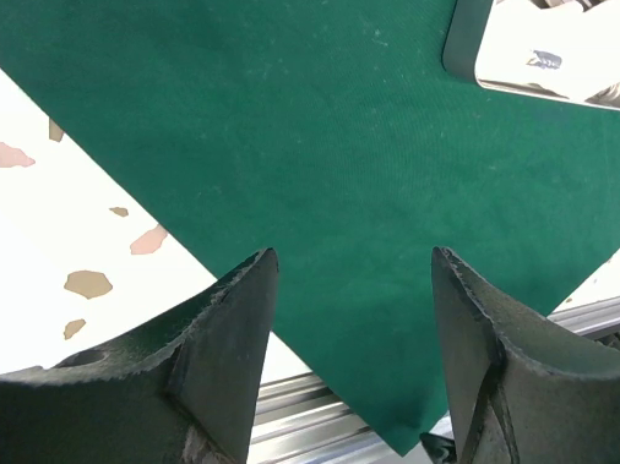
measured fingertip distance to the cloth at <230, 36> - 122 mm
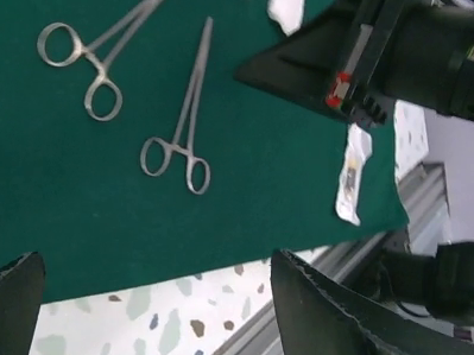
measured fingertip distance to the cloth at <2, 170> - 147 mm
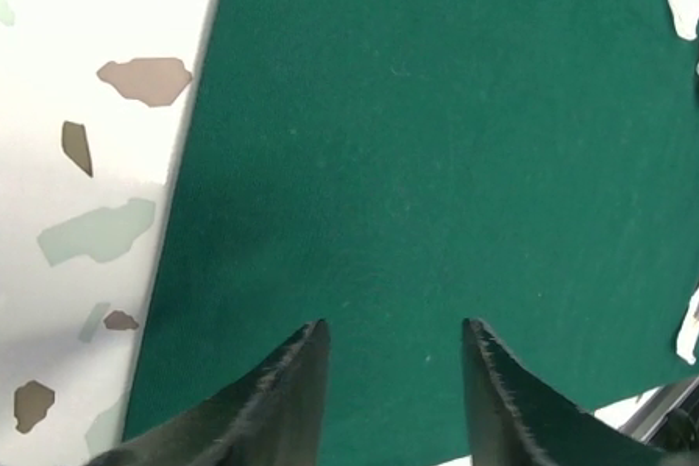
measured fingertip distance to the cloth at <453, 127> - 95 mm
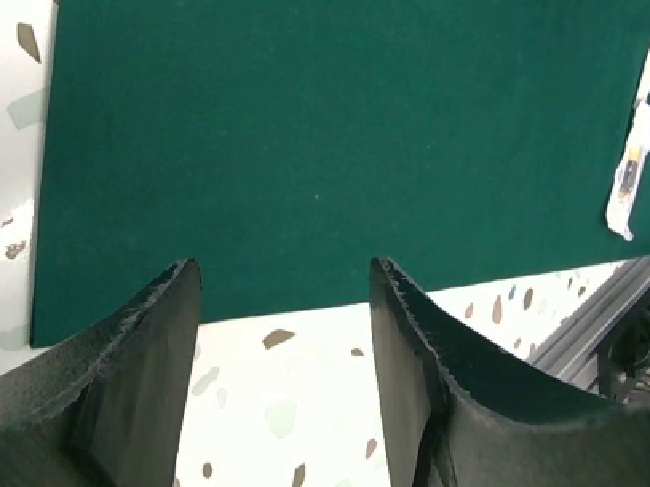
measured fingertip distance to the cloth at <364, 5> - 169 mm
